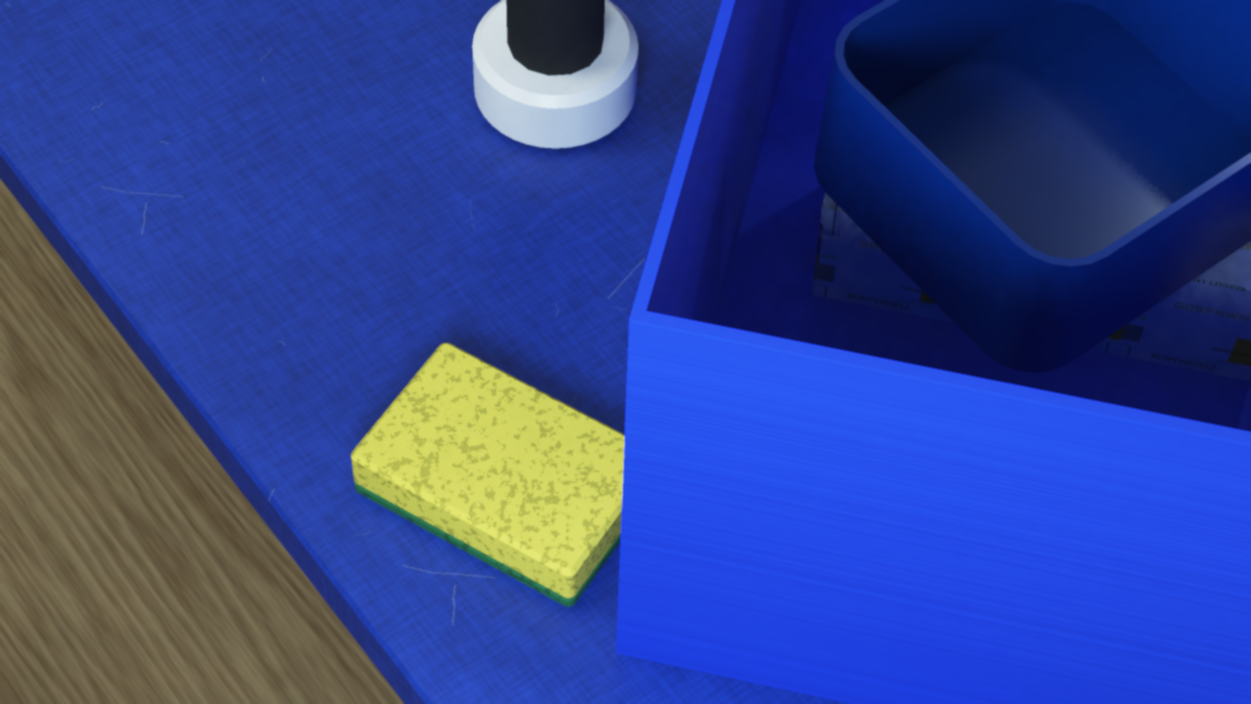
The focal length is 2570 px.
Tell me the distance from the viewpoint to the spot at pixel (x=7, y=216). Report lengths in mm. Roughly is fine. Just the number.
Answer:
2333
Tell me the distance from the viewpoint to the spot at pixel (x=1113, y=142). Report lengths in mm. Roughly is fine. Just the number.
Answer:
1063
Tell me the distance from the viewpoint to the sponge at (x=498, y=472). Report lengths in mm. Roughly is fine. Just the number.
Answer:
1032
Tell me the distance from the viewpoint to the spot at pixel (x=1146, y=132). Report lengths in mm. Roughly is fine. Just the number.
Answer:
1067
